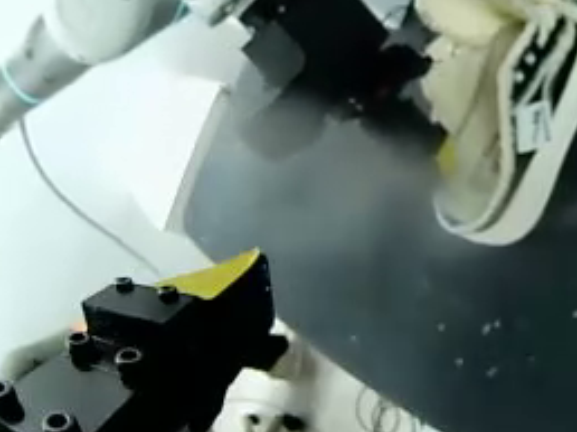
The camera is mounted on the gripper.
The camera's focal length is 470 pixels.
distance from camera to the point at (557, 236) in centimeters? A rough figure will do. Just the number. 31
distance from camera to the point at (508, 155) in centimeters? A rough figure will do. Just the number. 30
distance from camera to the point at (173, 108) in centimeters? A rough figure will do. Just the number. 155
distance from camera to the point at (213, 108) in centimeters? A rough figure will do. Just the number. 130
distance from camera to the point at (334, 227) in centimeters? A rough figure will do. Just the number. 53
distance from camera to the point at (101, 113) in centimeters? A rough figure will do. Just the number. 156
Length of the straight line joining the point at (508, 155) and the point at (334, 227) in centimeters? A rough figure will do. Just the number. 25
